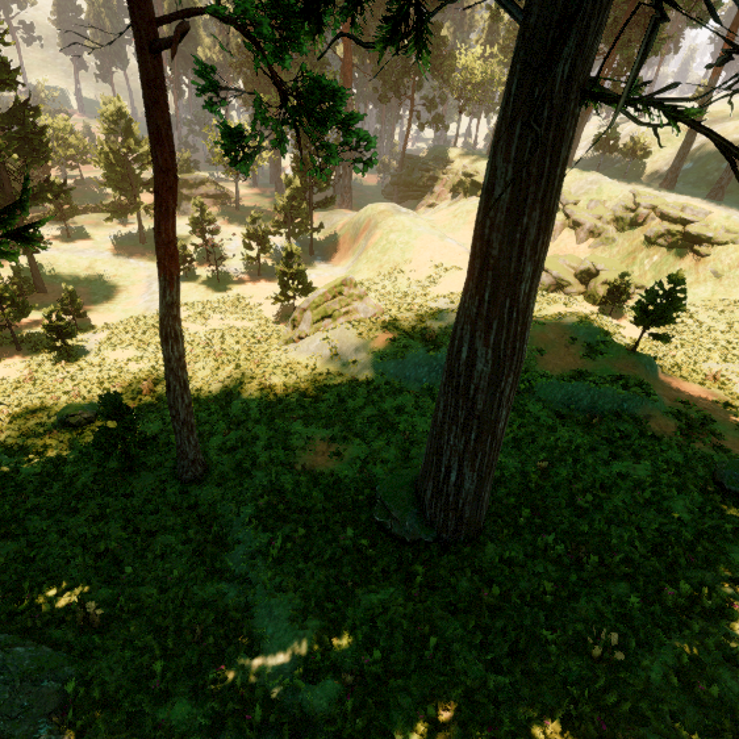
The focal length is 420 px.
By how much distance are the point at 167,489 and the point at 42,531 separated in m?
3.65

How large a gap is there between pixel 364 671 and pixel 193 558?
6.04 m

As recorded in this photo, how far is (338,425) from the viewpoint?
17.2 metres

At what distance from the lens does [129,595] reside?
1033cm

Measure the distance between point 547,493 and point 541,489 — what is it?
0.70ft

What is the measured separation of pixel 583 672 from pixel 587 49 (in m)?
10.6

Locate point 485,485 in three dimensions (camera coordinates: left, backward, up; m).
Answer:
(-2.96, -10.90, -2.98)

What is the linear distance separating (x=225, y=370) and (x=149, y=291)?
2109 cm

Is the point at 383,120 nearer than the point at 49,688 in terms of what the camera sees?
No

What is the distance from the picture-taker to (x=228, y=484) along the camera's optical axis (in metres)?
14.6

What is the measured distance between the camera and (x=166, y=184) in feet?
32.9

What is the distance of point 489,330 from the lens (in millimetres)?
8592

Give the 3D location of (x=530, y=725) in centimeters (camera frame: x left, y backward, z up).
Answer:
(-274, -728, -608)

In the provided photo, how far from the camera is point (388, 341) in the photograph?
2209 centimetres

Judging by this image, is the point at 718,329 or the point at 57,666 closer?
the point at 57,666

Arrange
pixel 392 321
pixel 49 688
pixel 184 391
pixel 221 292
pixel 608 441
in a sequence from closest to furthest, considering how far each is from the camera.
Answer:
pixel 49 688, pixel 184 391, pixel 608 441, pixel 392 321, pixel 221 292

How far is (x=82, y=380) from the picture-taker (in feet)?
75.0

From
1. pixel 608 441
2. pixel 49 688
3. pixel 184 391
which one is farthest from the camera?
pixel 608 441

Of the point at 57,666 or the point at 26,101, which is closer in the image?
the point at 57,666

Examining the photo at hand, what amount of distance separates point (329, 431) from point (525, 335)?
31.9ft

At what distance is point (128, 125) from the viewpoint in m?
40.6

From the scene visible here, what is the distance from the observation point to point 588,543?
1143 centimetres

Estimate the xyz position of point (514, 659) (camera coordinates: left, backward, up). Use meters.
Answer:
(-2.90, -8.54, -5.81)
